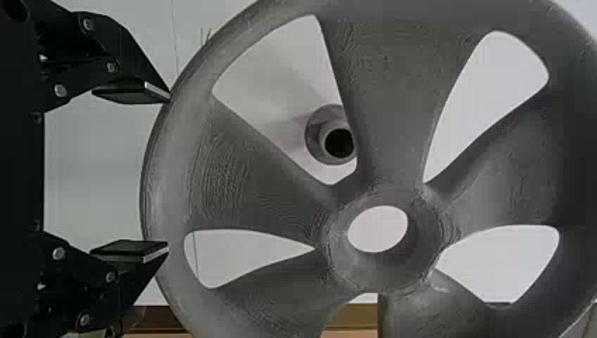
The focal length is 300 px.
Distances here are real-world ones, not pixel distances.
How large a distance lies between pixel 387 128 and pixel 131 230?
1.398 feet

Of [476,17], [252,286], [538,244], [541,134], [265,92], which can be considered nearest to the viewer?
[476,17]

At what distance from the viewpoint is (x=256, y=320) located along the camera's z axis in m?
0.228

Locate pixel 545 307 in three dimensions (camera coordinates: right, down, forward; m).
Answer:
(0.169, 0.093, 0.206)

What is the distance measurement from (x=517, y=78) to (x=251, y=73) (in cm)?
34.8

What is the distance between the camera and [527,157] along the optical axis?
0.186 metres

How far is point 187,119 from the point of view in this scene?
16.7cm

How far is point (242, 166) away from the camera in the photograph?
0.615ft

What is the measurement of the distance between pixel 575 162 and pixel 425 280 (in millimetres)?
113

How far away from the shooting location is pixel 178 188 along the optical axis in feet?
0.597

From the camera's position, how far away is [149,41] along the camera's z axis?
0.379 metres

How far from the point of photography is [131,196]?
437 millimetres

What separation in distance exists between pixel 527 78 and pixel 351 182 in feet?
1.204

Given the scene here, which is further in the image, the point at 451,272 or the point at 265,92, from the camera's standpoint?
the point at 451,272

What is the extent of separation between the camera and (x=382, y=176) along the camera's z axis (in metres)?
0.173

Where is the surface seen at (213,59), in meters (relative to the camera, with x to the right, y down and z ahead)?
(-0.041, -0.054, 0.147)

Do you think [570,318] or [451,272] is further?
[451,272]

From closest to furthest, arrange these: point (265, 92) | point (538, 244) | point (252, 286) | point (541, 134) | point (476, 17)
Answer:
point (476, 17)
point (541, 134)
point (252, 286)
point (265, 92)
point (538, 244)

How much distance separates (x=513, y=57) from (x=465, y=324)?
34.4 centimetres

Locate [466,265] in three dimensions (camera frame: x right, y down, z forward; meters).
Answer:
(0.267, 0.149, 0.476)

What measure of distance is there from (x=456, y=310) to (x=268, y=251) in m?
0.294

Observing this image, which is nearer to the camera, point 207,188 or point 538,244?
point 207,188

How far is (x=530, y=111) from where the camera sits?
0.181 metres
